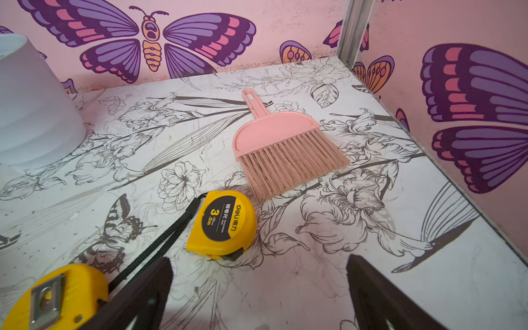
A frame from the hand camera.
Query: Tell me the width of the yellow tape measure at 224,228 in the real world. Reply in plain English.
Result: In reality, the yellow tape measure at 224,228 is 5.4 cm wide.
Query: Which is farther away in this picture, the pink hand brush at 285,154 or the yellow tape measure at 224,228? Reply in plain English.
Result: Comparing how far the pink hand brush at 285,154 and the yellow tape measure at 224,228 are from the camera, the farther is the pink hand brush.
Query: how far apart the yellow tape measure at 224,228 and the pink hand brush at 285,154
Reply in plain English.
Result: The yellow tape measure at 224,228 and the pink hand brush at 285,154 are 11.0 cm apart.
